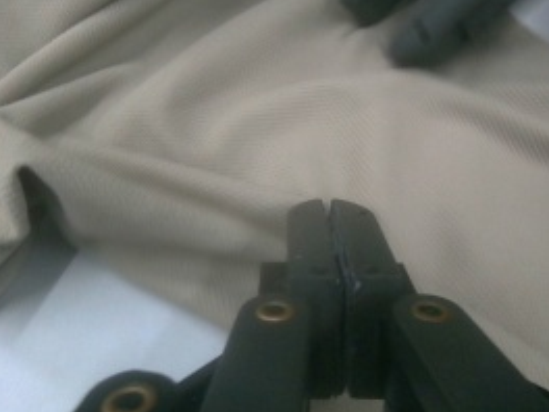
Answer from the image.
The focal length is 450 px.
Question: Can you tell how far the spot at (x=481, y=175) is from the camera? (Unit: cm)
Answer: 11.5 centimeters

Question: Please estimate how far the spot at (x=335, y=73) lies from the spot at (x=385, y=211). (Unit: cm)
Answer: 4.9 centimeters

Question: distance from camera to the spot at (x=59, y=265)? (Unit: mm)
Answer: 105 millimeters

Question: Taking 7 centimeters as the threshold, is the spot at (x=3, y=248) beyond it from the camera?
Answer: yes

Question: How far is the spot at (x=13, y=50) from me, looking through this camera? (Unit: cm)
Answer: 12.1 centimeters

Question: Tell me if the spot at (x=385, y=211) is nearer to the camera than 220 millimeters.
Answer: yes

